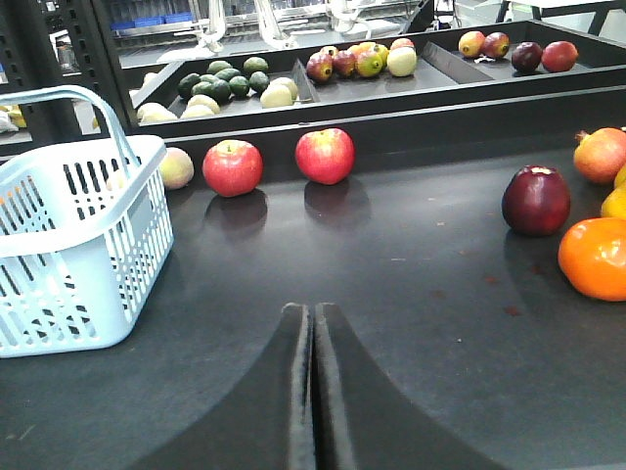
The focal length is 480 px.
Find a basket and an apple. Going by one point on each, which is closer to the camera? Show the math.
Basket: at (88, 239), depth ≈ 42.7 cm
Apple: at (325, 152), depth ≈ 77.7 cm
Comparison: 42.7 < 77.7
Answer: basket
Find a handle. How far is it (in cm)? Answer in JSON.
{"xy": [76, 92], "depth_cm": 47.4}
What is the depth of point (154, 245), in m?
0.597
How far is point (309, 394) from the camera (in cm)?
10.9
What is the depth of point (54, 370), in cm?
49.0
